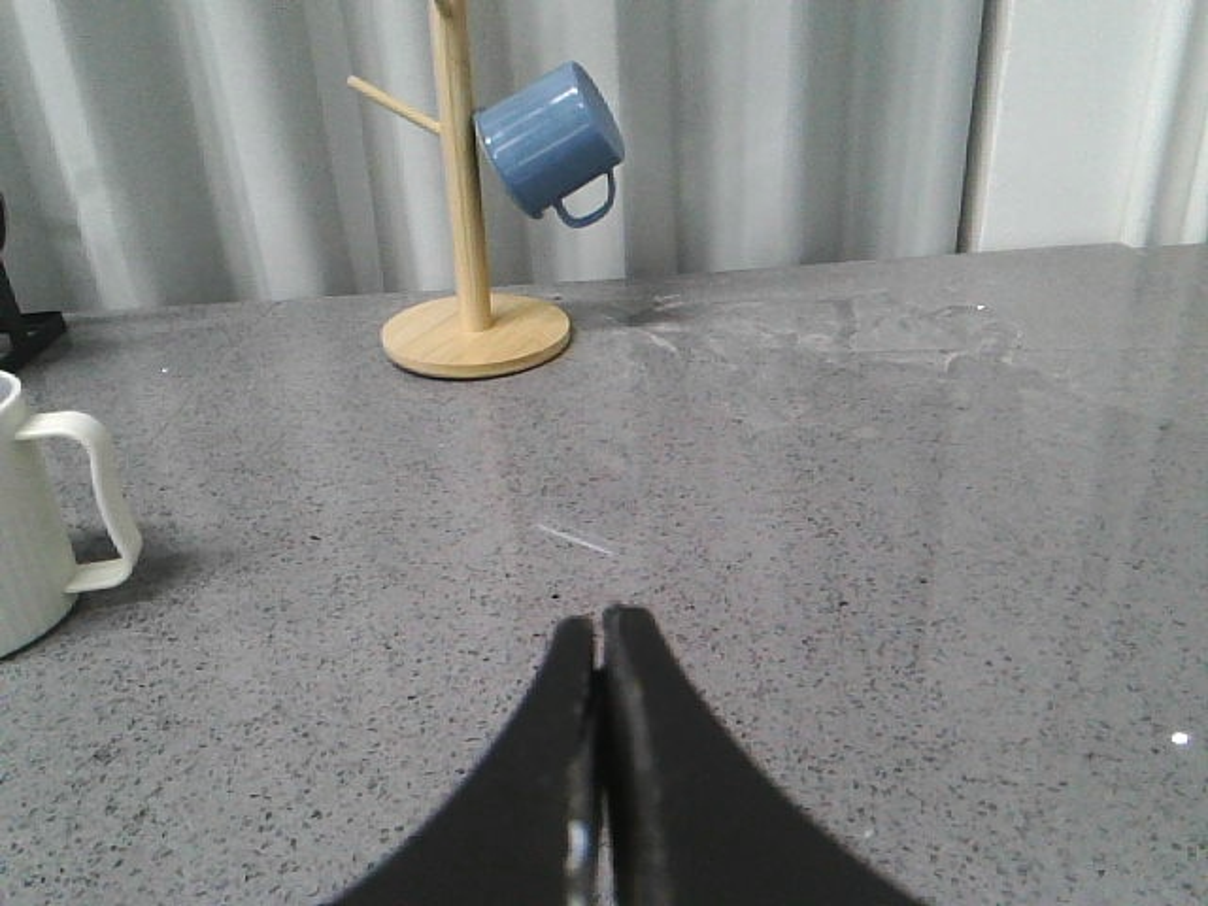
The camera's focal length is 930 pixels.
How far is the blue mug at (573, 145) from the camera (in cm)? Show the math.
Actual size ≈ 7.9 cm
Edge pixels: (505, 184), (615, 122)
Size in pixels = √((615 − 505)² + (184 − 122)²) = 126 px
Depth = focal length × actual size / size in pixels = 930 × 7.9 / 126 = 58.3 cm
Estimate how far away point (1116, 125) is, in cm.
70.8
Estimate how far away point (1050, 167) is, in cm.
72.3
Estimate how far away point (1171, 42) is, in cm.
67.3
